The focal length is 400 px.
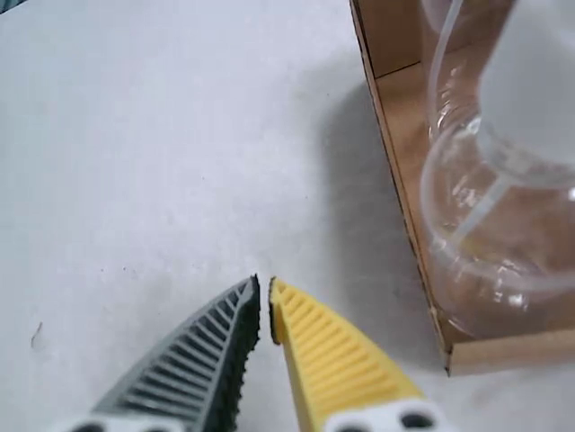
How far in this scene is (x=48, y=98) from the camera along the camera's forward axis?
1.002ft

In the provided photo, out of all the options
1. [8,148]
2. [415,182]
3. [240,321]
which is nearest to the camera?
[240,321]

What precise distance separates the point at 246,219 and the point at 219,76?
105mm

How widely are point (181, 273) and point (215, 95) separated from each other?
0.371ft

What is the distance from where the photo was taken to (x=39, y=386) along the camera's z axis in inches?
8.11

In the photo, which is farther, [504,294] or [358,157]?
[358,157]

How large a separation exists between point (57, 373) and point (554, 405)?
220mm

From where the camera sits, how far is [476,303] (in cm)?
15.9

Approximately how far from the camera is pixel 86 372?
20.1 cm

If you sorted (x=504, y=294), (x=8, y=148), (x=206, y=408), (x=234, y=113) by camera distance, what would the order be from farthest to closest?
(x=8, y=148)
(x=234, y=113)
(x=504, y=294)
(x=206, y=408)

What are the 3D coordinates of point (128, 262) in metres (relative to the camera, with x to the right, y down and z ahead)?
(-0.087, 0.025, 0.220)

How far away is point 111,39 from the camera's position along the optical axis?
0.31 metres

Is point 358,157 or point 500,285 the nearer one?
point 500,285

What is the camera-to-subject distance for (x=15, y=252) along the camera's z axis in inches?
9.85

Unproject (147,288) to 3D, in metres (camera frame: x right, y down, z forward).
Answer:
(-0.073, 0.037, 0.209)

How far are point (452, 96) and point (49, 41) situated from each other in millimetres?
325

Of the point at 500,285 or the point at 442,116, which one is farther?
the point at 442,116

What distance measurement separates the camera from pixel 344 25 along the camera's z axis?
242 millimetres

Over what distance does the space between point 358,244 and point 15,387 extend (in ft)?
0.63

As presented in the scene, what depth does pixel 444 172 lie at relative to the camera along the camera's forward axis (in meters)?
0.18

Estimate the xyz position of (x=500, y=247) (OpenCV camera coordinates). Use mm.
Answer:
(85, 12, 163)

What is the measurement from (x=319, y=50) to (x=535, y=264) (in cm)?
16.2

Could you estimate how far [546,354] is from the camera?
117 millimetres
